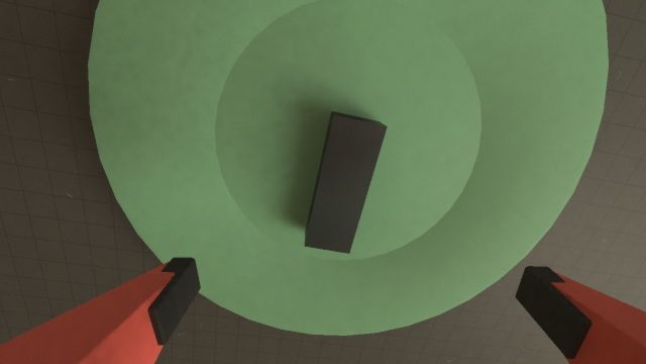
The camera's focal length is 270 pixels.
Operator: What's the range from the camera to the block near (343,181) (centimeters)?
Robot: 13.1 centimeters
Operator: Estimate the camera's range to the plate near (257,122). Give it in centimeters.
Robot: 13.5 centimeters
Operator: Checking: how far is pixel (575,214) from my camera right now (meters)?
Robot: 0.165 meters
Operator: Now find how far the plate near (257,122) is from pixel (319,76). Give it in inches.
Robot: 1.5 inches
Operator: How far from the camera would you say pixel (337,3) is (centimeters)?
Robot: 11.8 centimeters
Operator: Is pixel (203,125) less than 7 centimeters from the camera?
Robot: no
